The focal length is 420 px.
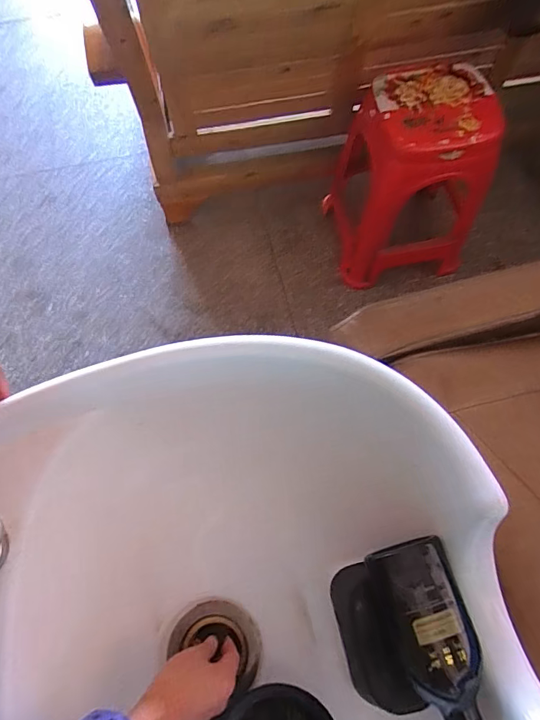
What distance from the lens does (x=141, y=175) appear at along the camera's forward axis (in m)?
1.488

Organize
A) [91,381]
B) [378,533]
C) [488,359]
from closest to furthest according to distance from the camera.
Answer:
[91,381]
[378,533]
[488,359]

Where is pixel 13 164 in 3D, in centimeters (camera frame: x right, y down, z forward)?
(-93.0, -70.8, 152.2)

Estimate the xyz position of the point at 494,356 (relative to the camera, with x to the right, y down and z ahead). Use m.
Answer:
(0.281, -0.005, 0.526)

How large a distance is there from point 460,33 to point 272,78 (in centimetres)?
48.1

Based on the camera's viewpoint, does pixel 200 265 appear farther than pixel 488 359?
Yes

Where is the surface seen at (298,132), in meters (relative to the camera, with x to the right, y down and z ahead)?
(0.081, -0.662, 1.221)

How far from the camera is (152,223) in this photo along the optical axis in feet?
4.652

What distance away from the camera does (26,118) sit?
5.379 ft

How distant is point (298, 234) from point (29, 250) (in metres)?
0.888

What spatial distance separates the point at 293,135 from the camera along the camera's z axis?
1227 millimetres

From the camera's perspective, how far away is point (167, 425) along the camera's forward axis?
0.446 m

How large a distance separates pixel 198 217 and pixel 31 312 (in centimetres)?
60.3

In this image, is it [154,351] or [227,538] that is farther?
[227,538]

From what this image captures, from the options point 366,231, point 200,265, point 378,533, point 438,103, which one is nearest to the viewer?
point 378,533

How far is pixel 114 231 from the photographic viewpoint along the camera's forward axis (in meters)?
1.427

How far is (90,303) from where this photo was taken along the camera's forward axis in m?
1.309

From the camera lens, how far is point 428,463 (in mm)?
396

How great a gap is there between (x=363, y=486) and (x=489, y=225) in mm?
1382

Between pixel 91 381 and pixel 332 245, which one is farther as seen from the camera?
pixel 332 245

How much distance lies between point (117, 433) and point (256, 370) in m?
0.160

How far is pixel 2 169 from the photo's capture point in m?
1.508

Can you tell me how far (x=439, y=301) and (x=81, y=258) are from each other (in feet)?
4.011
